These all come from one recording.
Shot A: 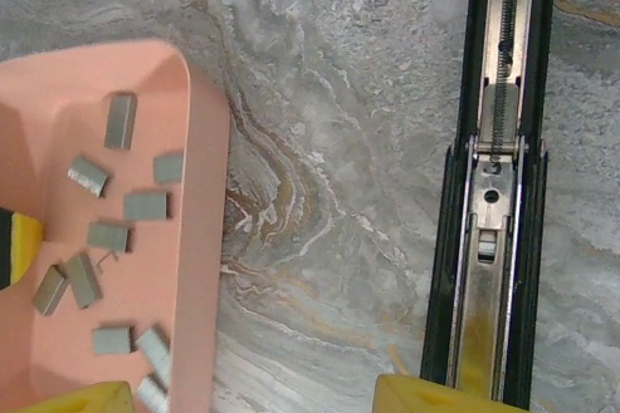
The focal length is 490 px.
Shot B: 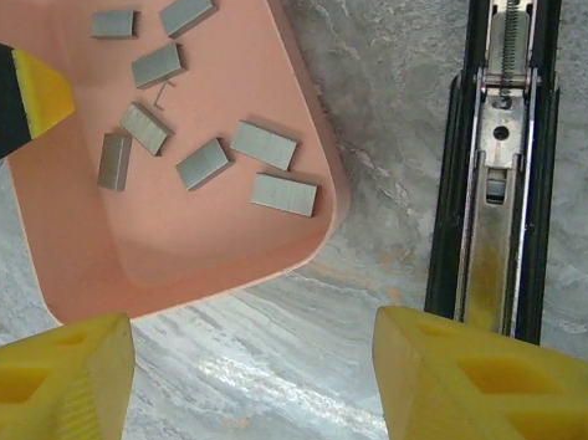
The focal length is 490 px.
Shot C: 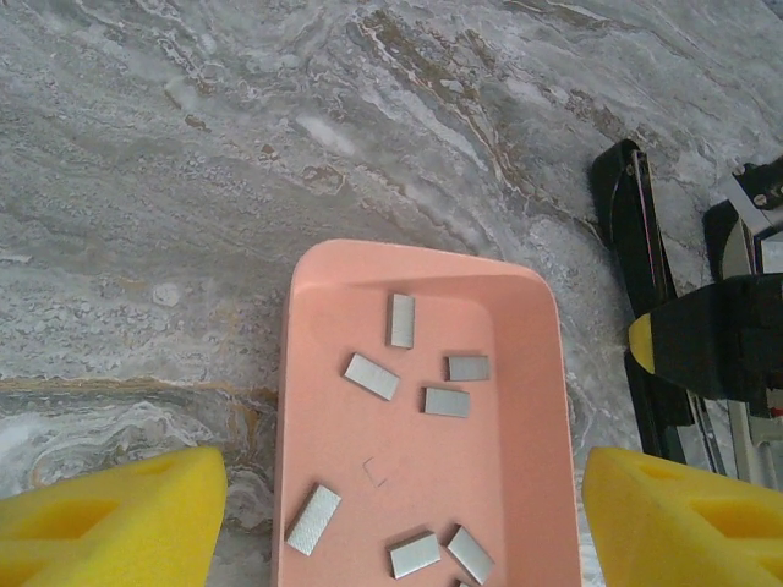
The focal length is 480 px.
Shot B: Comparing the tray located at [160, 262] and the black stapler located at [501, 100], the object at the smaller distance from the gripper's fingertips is the black stapler.
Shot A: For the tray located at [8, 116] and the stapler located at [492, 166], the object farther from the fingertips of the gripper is the tray.
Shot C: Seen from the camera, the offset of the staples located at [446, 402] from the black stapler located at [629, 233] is 13 cm left, 9 cm down and 8 cm back.
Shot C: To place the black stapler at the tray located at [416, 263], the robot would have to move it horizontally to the left in the image.
